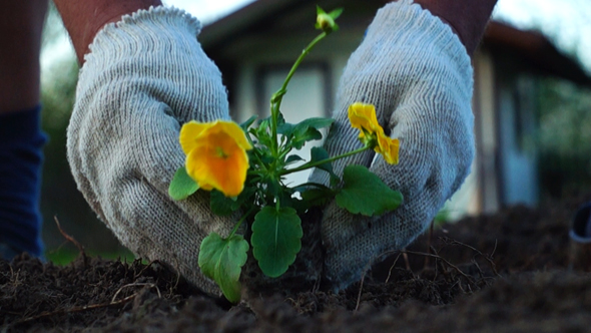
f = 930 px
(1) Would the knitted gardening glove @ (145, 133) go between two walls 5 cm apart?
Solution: no
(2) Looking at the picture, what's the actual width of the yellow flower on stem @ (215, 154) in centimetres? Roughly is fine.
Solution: It measures about 5 cm.
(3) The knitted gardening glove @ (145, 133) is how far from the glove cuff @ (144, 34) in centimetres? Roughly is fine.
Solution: Close to 9 cm.
